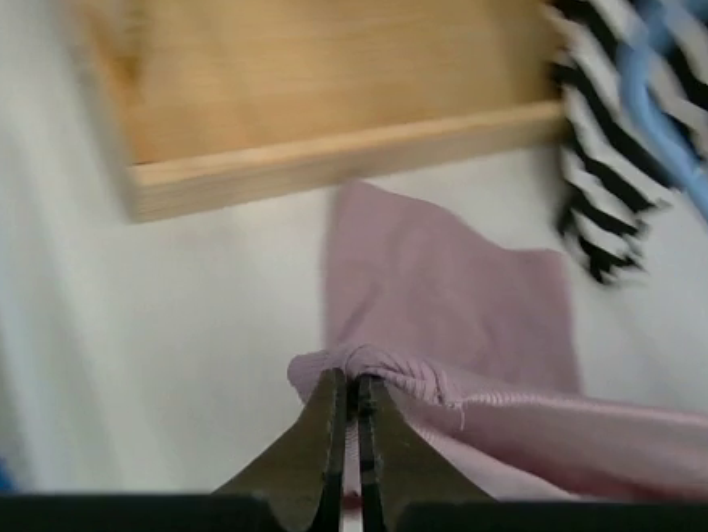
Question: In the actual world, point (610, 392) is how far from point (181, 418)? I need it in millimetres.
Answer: Just about 362 millimetres.

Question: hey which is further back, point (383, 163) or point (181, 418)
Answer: point (383, 163)

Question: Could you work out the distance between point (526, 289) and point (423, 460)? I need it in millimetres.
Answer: Straight line: 487 millimetres.

